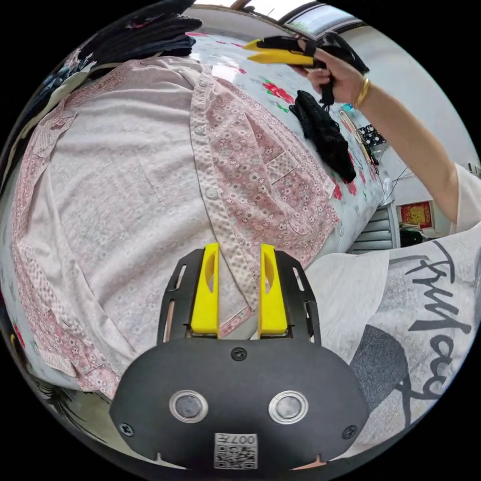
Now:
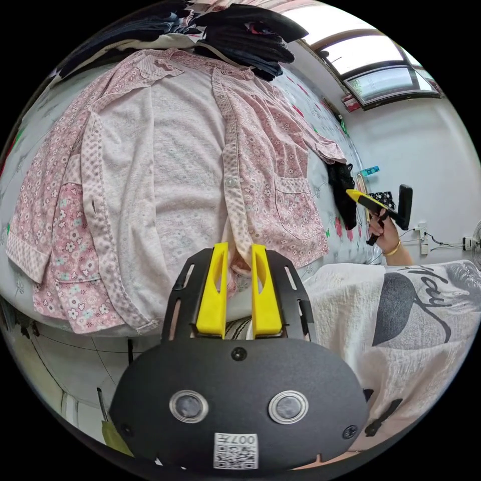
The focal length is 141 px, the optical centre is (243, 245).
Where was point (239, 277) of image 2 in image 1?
hidden
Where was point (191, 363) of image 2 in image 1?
on the gripper
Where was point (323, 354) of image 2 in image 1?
on the gripper
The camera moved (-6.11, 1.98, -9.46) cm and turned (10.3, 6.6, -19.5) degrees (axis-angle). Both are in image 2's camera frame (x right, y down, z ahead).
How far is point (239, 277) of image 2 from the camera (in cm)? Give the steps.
Match in image 1: hidden, so can't triangulate
Depth by eye ~ 19.8 cm
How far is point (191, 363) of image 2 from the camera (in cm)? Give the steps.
Match in image 1: it moves with the camera, so can't triangulate
Depth by eye ~ 4.2 cm
